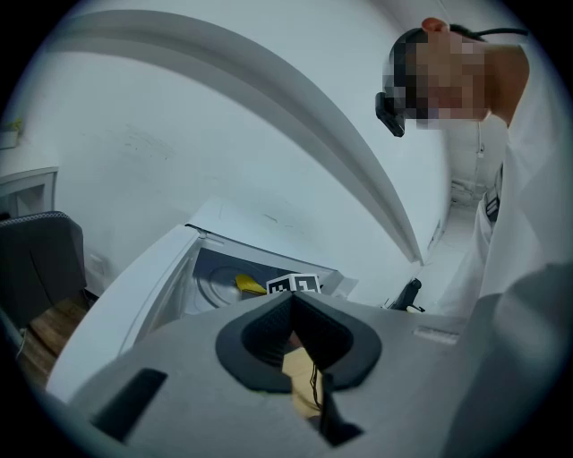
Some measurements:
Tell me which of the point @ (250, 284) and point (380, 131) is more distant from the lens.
point (380, 131)

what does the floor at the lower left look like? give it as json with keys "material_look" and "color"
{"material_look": "wood", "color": "brown"}

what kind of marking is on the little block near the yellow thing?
black and white square marker pattern

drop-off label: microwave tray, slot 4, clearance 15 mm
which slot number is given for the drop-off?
slot 4

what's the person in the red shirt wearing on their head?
the shirt is actually white, and they have a black headset on their head.

